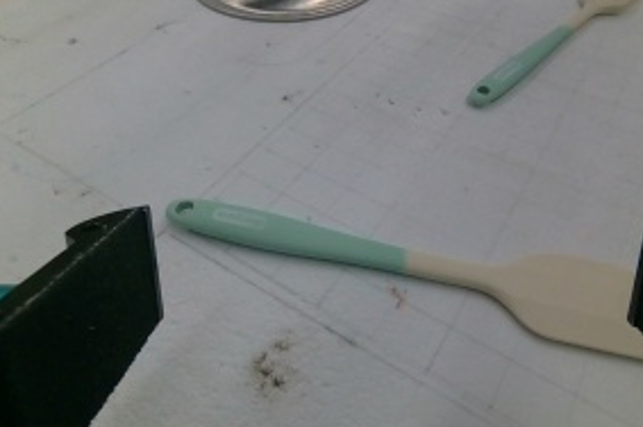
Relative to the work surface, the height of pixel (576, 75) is 0.000 m.
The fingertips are 0.081 m off the work surface.
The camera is 0.171 m above the work surface.
